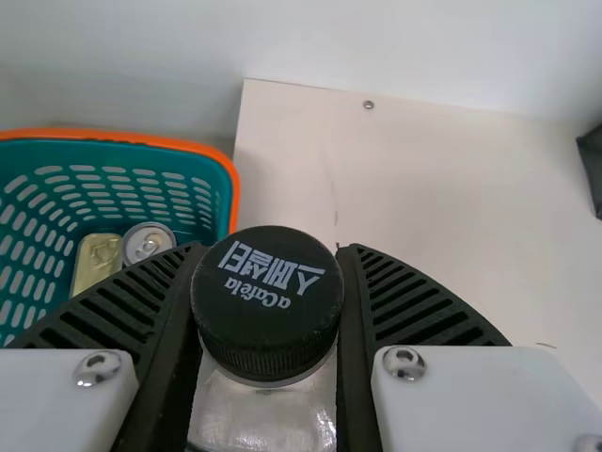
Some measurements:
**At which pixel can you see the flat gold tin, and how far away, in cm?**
(x=98, y=262), 46 cm

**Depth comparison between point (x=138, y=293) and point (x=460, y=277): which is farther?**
point (x=460, y=277)

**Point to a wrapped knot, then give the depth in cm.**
can't see any wrapped knot

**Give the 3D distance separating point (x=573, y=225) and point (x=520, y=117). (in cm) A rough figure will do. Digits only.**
17

